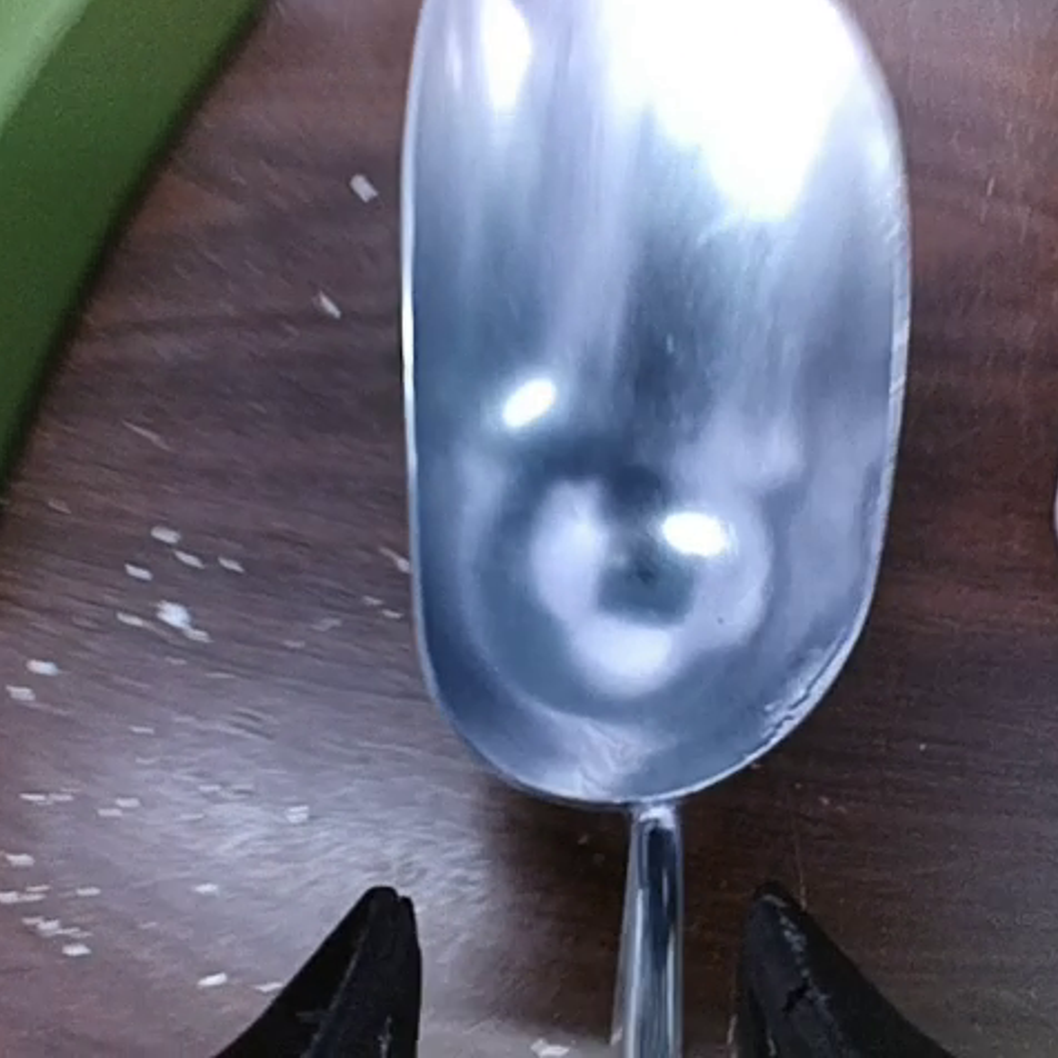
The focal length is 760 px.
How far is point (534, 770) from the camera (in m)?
0.11
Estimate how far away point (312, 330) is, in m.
0.13
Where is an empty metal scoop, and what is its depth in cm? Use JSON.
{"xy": [652, 367], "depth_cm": 11.3}
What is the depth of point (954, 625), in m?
0.11
